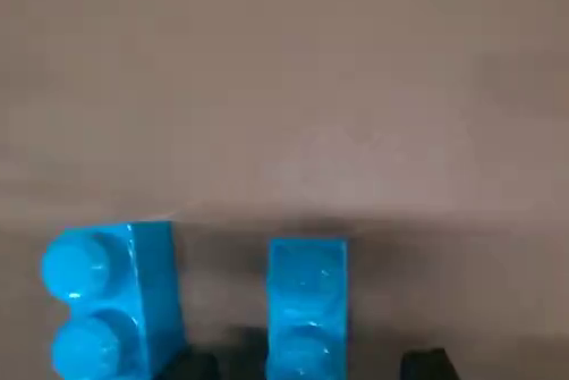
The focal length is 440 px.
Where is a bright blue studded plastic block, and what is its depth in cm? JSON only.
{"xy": [113, 272], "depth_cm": 16.6}
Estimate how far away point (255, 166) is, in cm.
21.3
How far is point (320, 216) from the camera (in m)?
0.212
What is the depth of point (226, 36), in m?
0.212
